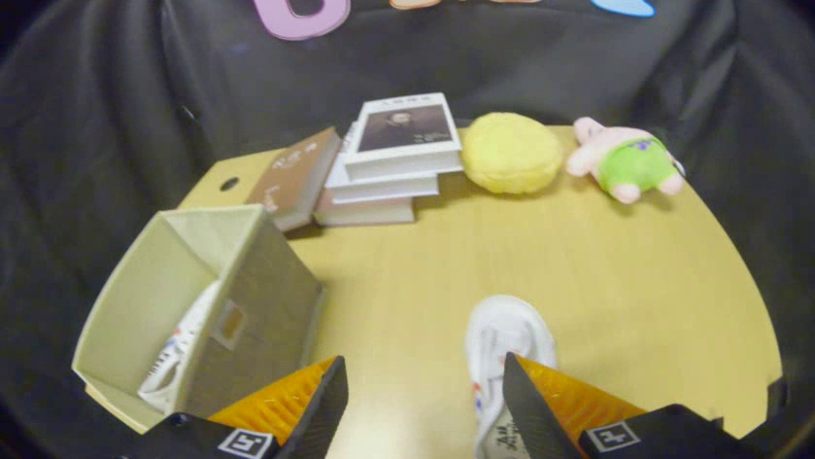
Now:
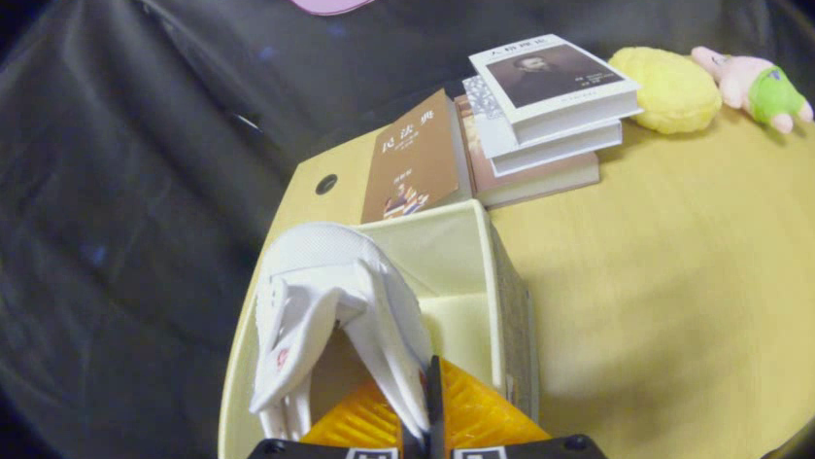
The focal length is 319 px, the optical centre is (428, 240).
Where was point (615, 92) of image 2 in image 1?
[436, 150]
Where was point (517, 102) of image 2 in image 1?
[361, 148]
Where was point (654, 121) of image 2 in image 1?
[478, 179]
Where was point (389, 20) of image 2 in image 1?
[329, 54]
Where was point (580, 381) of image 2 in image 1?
hidden
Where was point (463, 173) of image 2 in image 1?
[311, 196]
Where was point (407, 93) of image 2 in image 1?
[319, 123]
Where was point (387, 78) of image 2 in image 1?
[310, 105]
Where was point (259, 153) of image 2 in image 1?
[192, 144]
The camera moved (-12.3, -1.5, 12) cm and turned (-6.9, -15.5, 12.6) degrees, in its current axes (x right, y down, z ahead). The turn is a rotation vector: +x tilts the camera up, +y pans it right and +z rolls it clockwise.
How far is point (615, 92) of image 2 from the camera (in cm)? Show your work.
Same point in image 1: (436, 150)
Lens distortion: too large to triangulate
Estimated depth ≈ 27.8 cm
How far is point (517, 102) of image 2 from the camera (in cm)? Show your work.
Same point in image 1: (361, 148)
Lens distortion: too large to triangulate
Estimated depth ≈ 33.9 cm
